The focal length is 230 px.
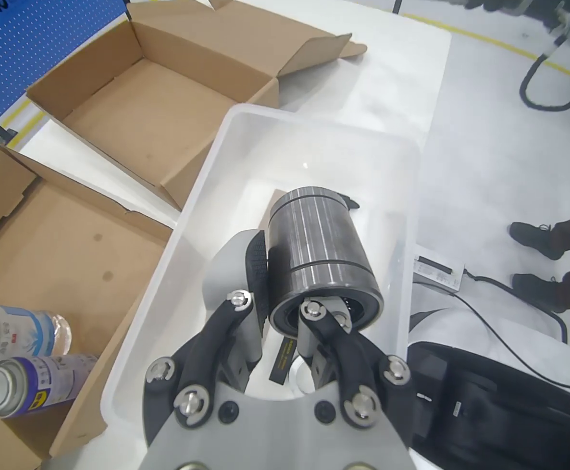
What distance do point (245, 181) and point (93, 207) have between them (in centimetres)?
21.1

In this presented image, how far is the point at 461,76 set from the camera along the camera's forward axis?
1.61 m

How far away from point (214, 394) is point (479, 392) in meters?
0.88

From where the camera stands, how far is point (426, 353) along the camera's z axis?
0.65 m

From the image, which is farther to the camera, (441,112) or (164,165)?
(441,112)

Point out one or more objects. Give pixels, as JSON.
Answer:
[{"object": "clear plastic tub", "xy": [319, 125]}]

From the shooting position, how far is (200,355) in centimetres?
7.1

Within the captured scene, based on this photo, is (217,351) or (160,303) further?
(160,303)

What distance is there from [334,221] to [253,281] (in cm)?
5.1

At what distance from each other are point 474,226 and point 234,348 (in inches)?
55.73

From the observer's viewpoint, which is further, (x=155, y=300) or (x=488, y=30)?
(x=488, y=30)

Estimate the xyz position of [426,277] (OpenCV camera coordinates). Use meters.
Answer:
(0.597, 0.179, 0.970)

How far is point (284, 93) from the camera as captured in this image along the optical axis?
39.7 centimetres

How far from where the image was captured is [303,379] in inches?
8.90

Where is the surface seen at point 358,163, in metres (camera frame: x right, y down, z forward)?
(0.085, -0.083, 0.273)

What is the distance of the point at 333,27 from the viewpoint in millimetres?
483

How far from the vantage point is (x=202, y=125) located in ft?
1.19

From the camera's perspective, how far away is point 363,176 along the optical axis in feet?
0.94
